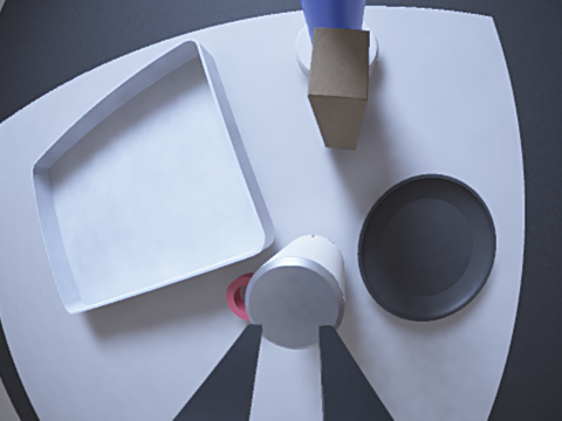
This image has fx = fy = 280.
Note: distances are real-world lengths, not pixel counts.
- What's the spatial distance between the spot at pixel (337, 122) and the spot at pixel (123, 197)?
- 298 millimetres
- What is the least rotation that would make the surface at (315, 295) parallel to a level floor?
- 0°
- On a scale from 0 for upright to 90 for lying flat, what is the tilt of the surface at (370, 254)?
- 63°
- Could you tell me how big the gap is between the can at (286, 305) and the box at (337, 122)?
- 90 millimetres
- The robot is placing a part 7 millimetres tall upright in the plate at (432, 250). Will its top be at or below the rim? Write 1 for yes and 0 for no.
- 1
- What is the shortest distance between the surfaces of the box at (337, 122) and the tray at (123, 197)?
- 80 millimetres
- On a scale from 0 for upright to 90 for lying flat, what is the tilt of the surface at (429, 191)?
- 66°
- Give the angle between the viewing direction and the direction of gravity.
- 13°
